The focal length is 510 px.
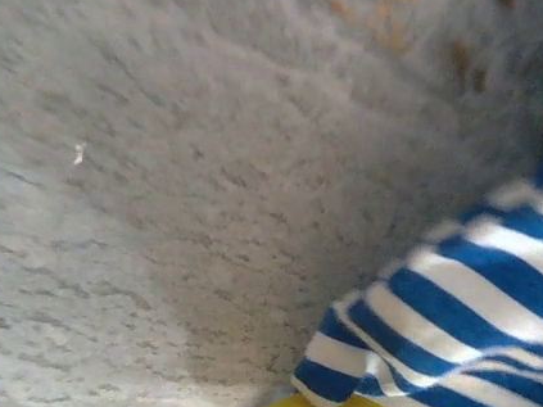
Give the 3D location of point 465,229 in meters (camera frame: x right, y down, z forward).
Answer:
(0.030, 0.004, 0.074)

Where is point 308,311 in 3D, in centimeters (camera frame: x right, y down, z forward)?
(0.7, 1.9, 8.8)

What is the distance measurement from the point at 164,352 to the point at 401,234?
0.155 feet

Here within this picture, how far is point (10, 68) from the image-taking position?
0.065 meters

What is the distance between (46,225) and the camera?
77 mm

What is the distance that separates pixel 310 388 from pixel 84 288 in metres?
0.040

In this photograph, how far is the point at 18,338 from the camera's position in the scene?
88 millimetres

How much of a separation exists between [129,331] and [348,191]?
45mm

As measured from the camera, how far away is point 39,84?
0.066m

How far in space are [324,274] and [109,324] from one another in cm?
3.8

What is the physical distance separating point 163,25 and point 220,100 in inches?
0.44

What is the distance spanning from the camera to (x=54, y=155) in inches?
2.81

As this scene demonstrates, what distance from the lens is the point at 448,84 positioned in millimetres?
67

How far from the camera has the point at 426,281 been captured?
0.075 metres

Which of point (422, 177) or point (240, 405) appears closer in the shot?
point (422, 177)

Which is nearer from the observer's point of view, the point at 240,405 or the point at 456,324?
the point at 456,324

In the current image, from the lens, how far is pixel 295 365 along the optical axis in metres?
0.095

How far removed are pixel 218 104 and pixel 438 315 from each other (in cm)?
4.5

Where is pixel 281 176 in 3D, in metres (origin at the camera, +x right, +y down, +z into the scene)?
(0.002, -0.004, 0.074)

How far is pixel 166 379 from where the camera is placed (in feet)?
0.312

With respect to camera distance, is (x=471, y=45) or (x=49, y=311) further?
(x=49, y=311)
